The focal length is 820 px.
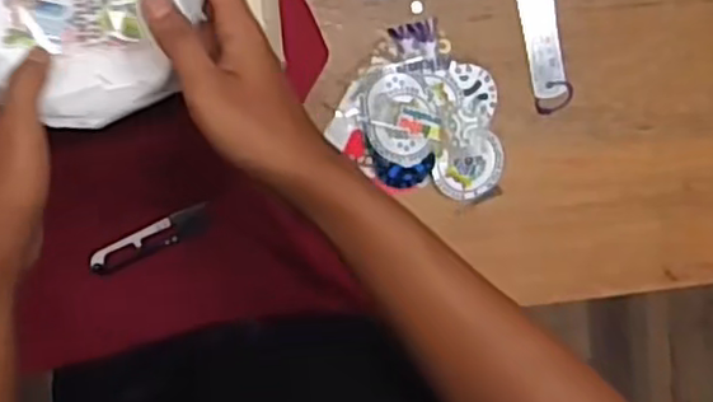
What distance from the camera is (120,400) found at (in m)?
0.579

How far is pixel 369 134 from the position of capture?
73.1cm

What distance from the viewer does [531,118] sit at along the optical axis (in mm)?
763

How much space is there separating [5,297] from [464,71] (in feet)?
1.484

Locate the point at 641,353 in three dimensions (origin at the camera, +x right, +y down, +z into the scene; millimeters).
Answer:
(532, 292, 1706)

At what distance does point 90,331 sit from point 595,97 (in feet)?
1.631

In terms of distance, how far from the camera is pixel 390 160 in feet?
2.419

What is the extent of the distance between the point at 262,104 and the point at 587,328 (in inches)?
51.59

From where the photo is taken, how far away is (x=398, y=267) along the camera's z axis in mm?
442

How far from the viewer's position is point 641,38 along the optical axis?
2.518 feet

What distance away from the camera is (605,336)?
5.598 feet

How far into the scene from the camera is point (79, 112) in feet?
1.528

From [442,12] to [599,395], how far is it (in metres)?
0.407

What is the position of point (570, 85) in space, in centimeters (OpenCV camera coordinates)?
(18.2, -10.2, 76.4)

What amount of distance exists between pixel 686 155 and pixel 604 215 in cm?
8.9

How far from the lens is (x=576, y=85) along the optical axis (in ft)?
2.524

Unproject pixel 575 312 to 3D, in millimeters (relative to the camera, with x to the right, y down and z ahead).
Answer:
(393, 206, 1626)
